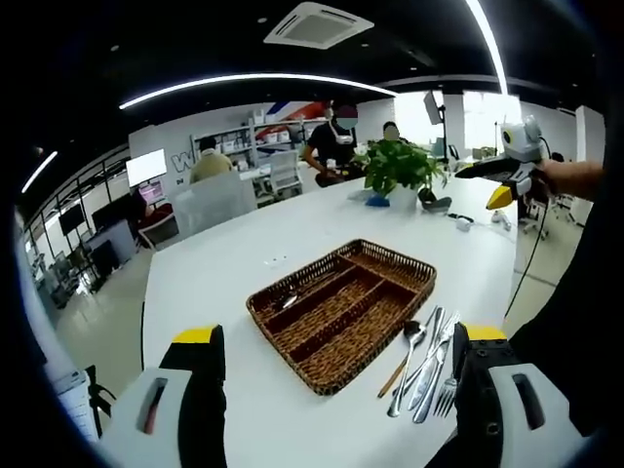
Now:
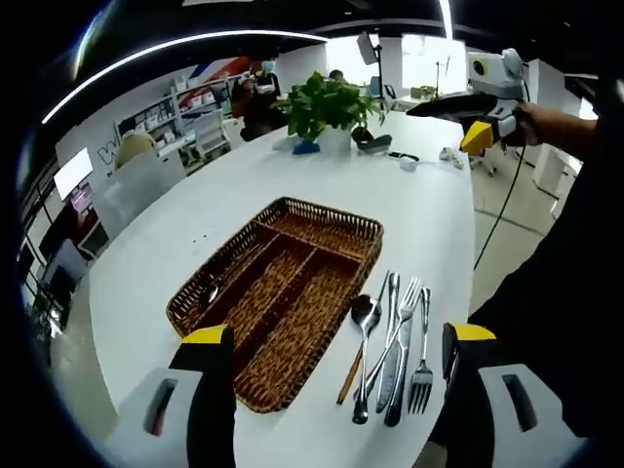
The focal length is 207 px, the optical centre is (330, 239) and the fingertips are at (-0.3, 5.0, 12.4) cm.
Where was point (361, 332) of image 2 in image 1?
[408, 345]
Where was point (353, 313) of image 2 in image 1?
[405, 332]
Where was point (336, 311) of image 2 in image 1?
[391, 326]
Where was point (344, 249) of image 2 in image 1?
[404, 285]
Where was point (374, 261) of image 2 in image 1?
[427, 297]
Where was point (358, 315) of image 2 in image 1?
[408, 333]
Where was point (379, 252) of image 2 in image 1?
[432, 290]
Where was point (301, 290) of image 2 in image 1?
[367, 309]
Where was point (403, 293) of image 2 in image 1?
[446, 321]
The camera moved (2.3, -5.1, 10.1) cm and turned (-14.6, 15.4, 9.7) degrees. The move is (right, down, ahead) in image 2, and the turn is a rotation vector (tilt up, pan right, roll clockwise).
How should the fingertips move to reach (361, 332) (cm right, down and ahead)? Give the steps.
In image 1: (408, 345)
Lens distortion: too large to triangulate
Depth ≈ 27.6 cm
Right of the camera ≈ 4.4 cm
Down from the camera ≈ 13.4 cm
Offset = (right, down, depth) - fingertips = (4.4, 13.4, 27.6) - (-0.3, 5.0, 12.4) = (4.7, 8.4, 15.2) cm
Would closing now pinch that exact spot? no
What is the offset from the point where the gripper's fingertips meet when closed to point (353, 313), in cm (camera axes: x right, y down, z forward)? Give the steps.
In image 1: (405, 332)
Lens distortion: too large to triangulate
Depth ≈ 29.2 cm
Right of the camera ≈ 3.3 cm
Down from the camera ≈ 10.9 cm
Offset = (right, down, depth) - fingertips = (3.3, 10.9, 29.2) - (-0.3, 5.0, 12.4) = (3.6, 5.9, 16.8) cm
Would closing now pinch that exact spot? no
